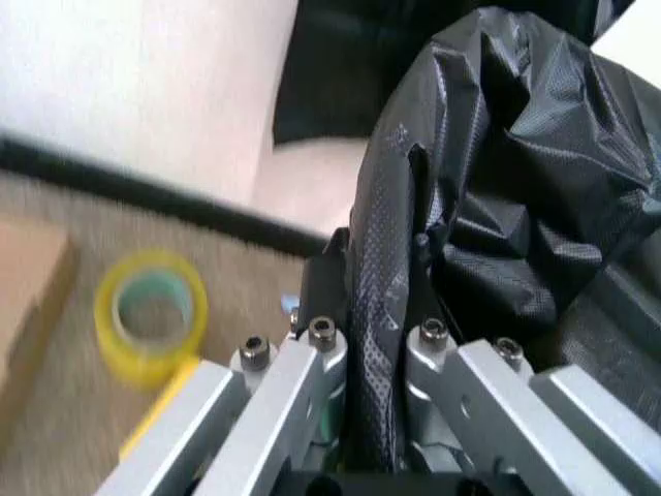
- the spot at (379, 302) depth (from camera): 0.096 metres
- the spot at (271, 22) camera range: 0.338 metres
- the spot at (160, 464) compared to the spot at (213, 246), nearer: the spot at (160, 464)
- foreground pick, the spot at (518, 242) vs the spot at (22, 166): the spot at (518, 242)
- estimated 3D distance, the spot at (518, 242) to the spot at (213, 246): 0.445 metres
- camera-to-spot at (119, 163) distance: 0.427 metres
